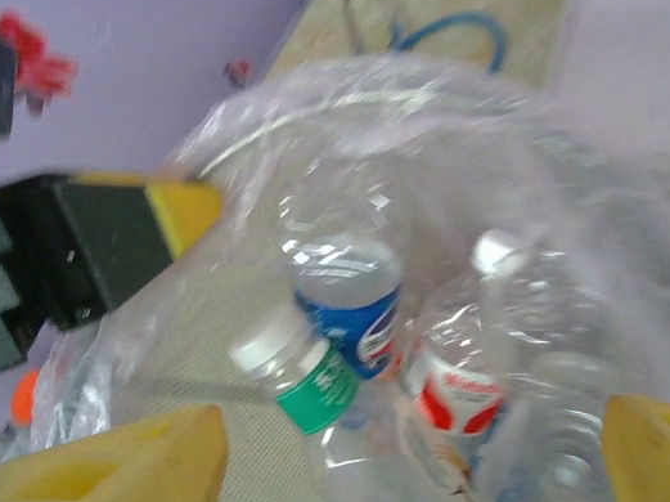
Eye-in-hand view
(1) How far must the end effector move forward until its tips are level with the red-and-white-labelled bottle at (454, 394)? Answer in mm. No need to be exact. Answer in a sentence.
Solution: Looking down the gripper's axis, the fingertips are behind the red-and-white-labelled bottle at (454, 394) by 153 millimeters.
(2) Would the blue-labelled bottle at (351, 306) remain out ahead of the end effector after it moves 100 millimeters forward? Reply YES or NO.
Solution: YES
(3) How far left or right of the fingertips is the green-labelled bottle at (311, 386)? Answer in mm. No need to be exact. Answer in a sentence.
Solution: Taken left-right from the claw, the green-labelled bottle at (311, 386) is located 47 millimeters left.
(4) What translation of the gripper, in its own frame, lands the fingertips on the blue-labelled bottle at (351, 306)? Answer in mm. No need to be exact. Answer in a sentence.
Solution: In the end effector's own frame, reaching the blue-labelled bottle at (351, 306) takes a move of 28 millimeters left, 72 millimeters down and 148 millimeters forward.
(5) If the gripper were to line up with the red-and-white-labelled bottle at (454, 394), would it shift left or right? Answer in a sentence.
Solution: Horizontally, the red-and-white-labelled bottle at (454, 394) is offset from the gripper to the right.
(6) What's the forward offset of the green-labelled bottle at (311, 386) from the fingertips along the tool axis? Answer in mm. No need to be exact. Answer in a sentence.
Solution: Moving straight along its axis, the tool tip reaches the level of the green-labelled bottle at (311, 386) after 120 millimeters.
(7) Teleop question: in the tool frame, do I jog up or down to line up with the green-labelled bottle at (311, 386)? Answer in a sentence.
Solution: For pointing at the green-labelled bottle at (311, 386), the required vertical shift in the gripper frame is down.
